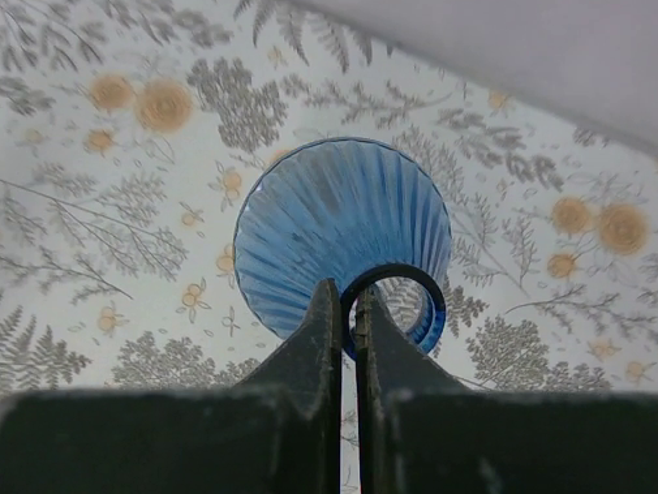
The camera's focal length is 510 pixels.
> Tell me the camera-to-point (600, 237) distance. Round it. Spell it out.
Thirty-seven centimetres.
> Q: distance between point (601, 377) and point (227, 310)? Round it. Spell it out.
Twenty-eight centimetres.
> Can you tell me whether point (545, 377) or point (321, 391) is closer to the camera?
Point (321, 391).
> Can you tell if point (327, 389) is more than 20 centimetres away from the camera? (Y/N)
N.
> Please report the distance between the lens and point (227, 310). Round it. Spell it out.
Thirty-seven centimetres.
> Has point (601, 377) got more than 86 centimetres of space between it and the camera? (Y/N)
N.
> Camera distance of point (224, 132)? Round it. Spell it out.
Thirty-nine centimetres.
